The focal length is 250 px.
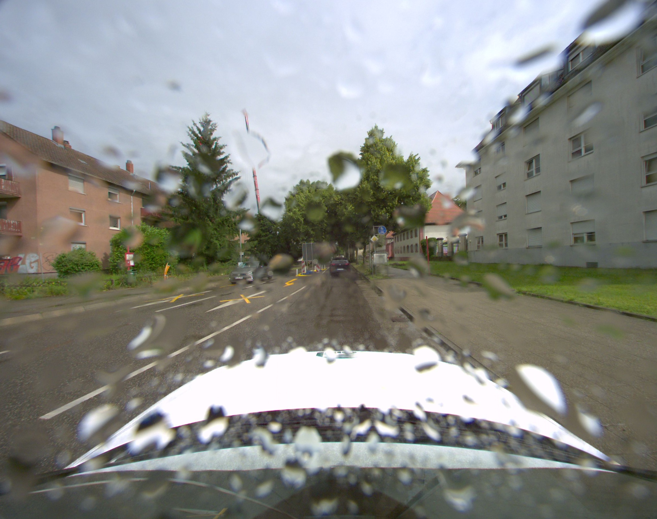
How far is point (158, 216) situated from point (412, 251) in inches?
1720

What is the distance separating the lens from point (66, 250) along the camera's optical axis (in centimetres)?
1995

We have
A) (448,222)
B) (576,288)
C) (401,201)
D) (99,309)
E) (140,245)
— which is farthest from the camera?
(448,222)

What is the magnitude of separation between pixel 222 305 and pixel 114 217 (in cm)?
2494

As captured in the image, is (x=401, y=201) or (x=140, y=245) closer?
(x=401, y=201)

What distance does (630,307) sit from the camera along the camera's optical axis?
529 cm

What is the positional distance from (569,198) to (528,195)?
3.82 metres

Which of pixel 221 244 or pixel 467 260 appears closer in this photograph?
pixel 221 244

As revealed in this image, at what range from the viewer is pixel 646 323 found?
4.51 m

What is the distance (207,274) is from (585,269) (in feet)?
84.9

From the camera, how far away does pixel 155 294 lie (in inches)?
426

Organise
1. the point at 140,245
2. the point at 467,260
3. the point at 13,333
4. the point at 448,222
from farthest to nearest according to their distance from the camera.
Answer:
1. the point at 448,222
2. the point at 467,260
3. the point at 140,245
4. the point at 13,333

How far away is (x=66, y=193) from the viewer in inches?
791

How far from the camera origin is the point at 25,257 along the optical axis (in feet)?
59.6

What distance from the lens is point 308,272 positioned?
22.8 meters

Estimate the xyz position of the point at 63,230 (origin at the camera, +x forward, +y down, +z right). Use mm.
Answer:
(19701, -2138, -21635)

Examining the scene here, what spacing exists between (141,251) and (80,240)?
4806 millimetres

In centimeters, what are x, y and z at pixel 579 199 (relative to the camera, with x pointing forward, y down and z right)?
(1557, -364, 1557)

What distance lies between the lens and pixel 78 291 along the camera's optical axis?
38.8 ft

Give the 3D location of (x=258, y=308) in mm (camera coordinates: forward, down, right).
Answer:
(7637, 1542, -2320)

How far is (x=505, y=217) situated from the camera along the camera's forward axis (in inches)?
887

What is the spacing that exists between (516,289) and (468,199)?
23.7m

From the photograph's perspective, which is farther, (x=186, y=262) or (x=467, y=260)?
(x=467, y=260)
